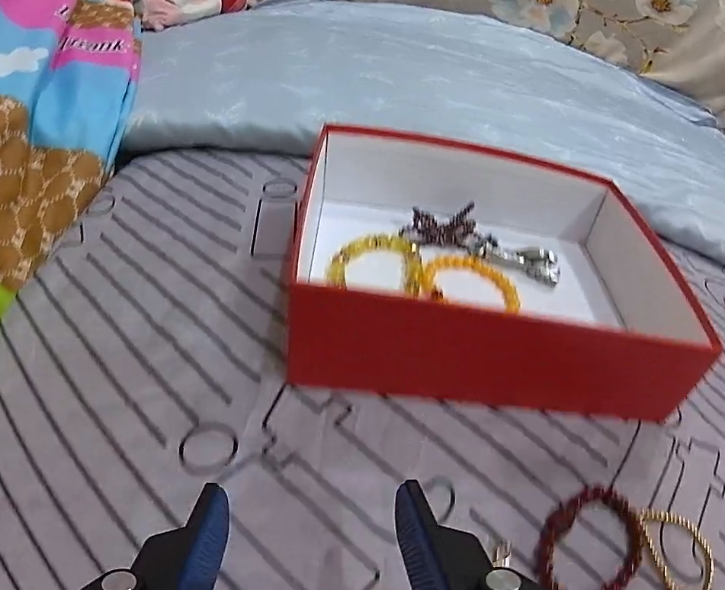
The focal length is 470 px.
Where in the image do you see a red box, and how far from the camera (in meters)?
(485, 352), 0.201 meters

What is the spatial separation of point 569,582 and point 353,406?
13.3 centimetres

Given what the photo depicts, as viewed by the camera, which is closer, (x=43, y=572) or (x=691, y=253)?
(x=43, y=572)

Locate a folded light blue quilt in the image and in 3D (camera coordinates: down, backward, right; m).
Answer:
(386, 73), at (-0.278, -0.542, 0.035)

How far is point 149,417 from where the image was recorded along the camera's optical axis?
19.6cm

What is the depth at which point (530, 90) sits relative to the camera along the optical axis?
2.057 ft

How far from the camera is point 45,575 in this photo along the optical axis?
130 mm

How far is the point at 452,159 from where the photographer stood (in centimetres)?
33.4

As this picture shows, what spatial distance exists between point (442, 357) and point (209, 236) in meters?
0.183

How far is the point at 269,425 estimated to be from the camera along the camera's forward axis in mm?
204

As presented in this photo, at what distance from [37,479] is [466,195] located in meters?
0.332

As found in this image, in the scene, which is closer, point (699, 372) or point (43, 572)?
point (43, 572)

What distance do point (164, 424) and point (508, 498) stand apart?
16.3cm

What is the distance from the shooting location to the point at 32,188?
33.2cm

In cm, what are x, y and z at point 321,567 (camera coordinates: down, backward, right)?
(10.5, -15.9, -1.4)

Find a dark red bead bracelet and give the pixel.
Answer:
(588, 550)

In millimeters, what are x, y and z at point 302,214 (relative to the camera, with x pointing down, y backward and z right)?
(-39, -223, -28)

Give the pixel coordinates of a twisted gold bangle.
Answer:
[683, 558]

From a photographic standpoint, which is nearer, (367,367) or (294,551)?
(294,551)

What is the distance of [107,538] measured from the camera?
5.89 inches

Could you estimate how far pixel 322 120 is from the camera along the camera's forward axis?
392 mm
